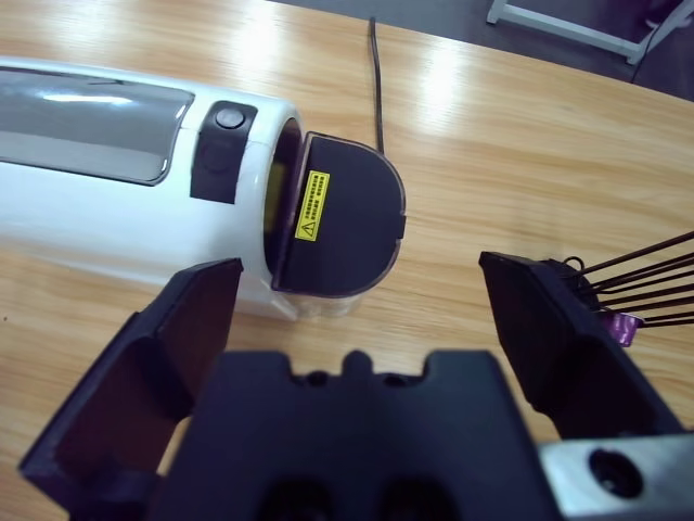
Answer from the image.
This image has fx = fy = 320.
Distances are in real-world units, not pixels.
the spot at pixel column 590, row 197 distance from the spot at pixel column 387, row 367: 0.343 meters
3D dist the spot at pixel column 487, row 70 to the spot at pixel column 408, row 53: 0.113 meters
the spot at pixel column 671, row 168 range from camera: 0.438 meters
